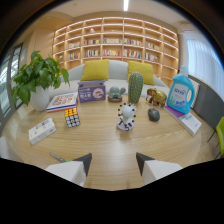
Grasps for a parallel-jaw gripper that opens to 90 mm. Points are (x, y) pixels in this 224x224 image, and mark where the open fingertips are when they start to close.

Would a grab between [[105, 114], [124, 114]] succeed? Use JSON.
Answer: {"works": false, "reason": "finger_hits_object"}

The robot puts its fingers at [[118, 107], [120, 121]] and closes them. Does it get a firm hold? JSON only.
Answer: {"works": false, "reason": "slips"}

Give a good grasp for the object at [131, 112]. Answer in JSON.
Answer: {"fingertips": [[120, 112], [137, 111]]}

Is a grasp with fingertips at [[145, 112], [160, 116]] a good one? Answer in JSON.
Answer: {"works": true}

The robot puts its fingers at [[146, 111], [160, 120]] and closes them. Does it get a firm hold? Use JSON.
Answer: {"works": true}

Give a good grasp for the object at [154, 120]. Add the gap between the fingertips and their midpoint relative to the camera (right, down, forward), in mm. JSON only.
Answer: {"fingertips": [[146, 114], [160, 117]], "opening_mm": 77, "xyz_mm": [199, 16, 387]}

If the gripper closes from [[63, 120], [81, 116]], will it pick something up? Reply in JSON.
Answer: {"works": true}

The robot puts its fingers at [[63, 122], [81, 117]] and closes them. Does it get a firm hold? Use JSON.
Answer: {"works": true}

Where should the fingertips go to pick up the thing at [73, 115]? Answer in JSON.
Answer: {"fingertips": [[63, 120], [80, 115]]}

